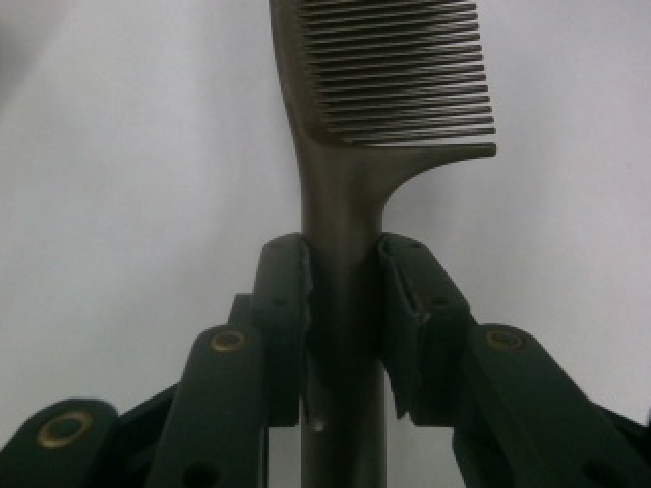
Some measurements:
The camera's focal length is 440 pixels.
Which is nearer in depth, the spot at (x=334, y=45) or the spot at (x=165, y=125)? The spot at (x=334, y=45).
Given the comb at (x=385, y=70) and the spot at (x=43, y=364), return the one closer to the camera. The comb at (x=385, y=70).
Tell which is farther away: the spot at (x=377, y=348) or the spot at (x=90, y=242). The spot at (x=90, y=242).
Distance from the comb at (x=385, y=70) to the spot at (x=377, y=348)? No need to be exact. ~0.06 m.
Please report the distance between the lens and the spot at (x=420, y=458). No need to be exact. ~0.12 m.
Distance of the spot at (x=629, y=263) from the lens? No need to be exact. ~0.15 m.
